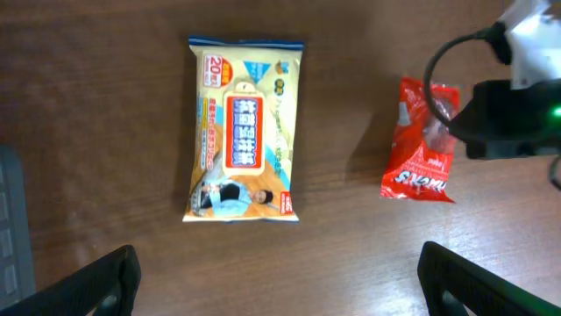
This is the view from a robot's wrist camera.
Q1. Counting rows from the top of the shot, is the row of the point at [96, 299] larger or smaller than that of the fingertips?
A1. Larger

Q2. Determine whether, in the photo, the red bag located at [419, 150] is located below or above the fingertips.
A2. Above

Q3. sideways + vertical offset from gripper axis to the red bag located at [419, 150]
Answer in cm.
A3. Right by 16.8 cm, then down by 7.1 cm

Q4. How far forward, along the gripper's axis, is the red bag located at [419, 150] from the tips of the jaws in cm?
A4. Approximately 24.5 cm

